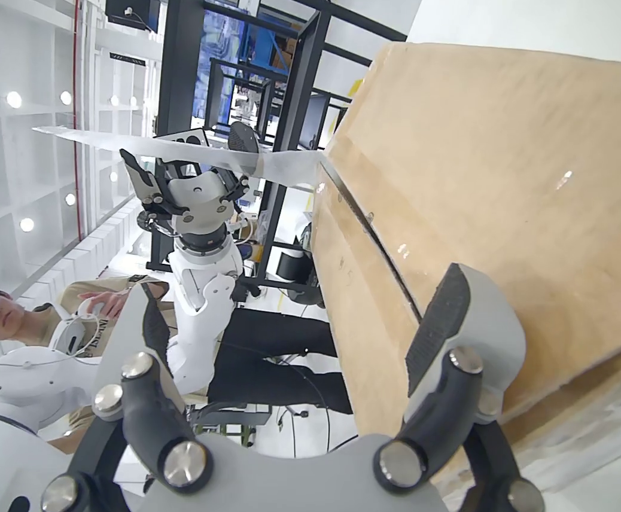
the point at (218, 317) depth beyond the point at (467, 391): 0.42 meters
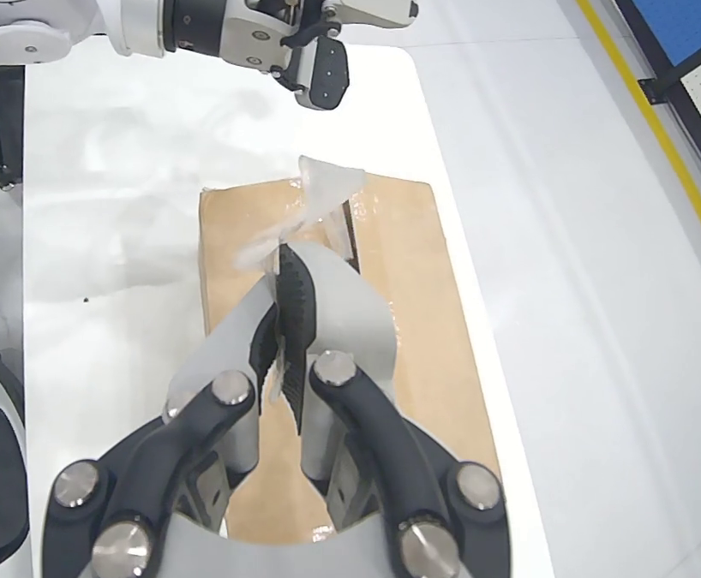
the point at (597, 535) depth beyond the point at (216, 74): 0.73 meters
